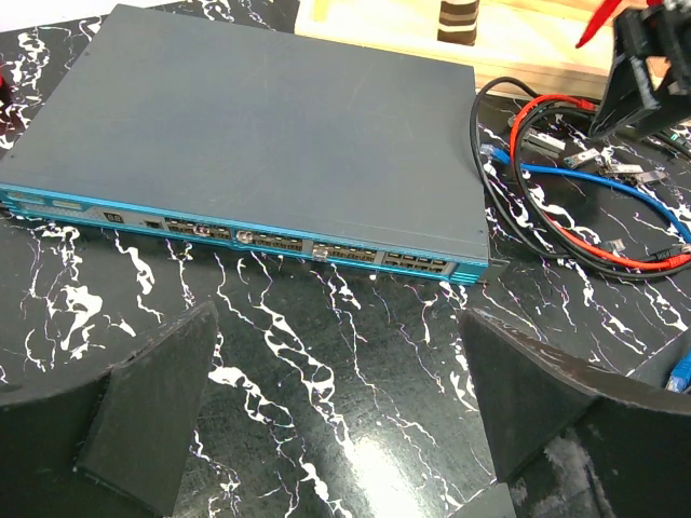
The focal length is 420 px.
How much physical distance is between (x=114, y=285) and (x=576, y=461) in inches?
14.95

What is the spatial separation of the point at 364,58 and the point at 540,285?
1.076 feet

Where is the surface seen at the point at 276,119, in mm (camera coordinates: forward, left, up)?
(433, 72, 148)

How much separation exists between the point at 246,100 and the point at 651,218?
18.76 inches

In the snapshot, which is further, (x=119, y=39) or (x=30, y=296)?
(x=119, y=39)

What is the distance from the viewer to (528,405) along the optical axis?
98mm

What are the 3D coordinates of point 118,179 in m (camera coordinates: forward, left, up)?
(0.371, 0.203, 0.074)

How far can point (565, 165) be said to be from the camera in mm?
511

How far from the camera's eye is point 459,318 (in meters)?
0.390

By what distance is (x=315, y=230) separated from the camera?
36.9 cm

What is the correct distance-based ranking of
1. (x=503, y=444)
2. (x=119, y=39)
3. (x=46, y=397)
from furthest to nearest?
(x=119, y=39), (x=503, y=444), (x=46, y=397)

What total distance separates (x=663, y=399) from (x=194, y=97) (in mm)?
464

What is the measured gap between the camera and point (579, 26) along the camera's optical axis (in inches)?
26.43

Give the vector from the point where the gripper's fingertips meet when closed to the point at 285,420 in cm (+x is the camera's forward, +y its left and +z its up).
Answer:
(17.9, 4.6, -10.4)

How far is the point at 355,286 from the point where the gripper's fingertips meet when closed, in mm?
246

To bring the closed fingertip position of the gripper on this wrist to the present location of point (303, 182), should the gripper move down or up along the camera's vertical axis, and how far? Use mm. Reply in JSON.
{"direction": "up", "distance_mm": 94}

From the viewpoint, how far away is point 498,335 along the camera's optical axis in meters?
0.117

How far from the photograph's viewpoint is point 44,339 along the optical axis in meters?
0.337

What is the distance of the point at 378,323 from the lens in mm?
379

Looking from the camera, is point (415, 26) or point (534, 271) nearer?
point (534, 271)

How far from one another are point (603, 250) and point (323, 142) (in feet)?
1.002

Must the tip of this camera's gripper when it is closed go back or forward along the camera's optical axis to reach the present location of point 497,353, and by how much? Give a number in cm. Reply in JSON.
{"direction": "back", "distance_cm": 3.2}

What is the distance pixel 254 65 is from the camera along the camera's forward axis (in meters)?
0.472

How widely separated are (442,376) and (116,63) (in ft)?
1.515

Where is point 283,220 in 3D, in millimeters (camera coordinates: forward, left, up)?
(369, 56, 37)

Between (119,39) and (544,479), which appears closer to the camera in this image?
(544,479)

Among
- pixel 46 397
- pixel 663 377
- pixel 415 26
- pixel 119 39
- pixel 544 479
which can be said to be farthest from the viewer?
pixel 415 26
